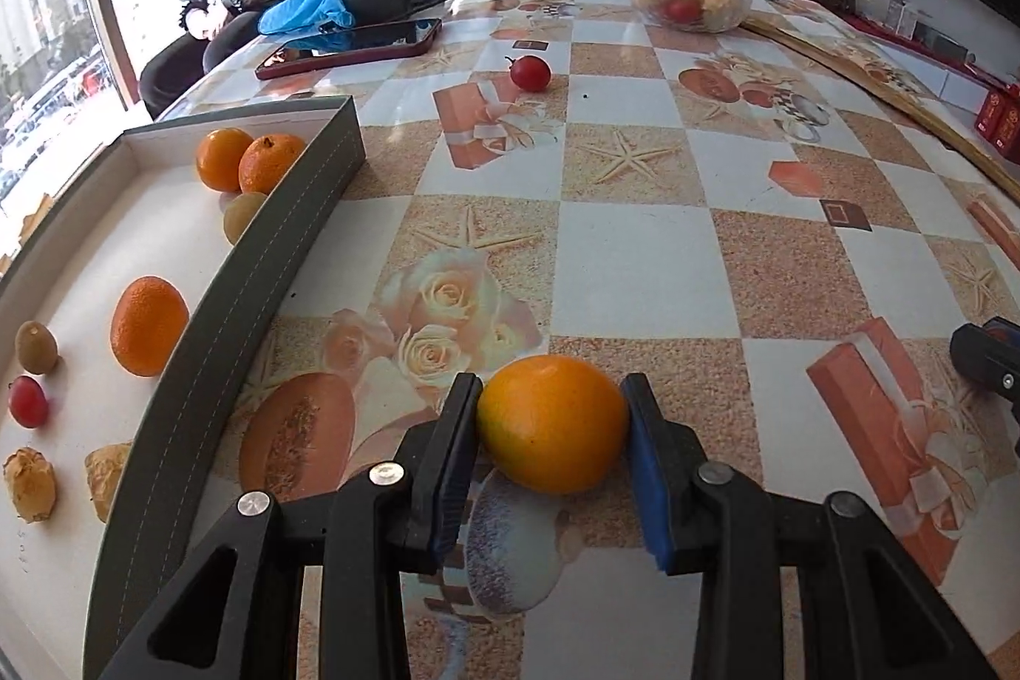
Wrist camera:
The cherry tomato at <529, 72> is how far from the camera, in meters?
Close to 0.241 m.

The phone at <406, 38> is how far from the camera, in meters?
Close to 0.315 m.

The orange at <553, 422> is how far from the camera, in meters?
Close to 0.091 m.

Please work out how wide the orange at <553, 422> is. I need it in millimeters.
Just about 34 mm.

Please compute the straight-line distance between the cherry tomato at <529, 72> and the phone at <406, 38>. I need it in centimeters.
About 14.6 cm.

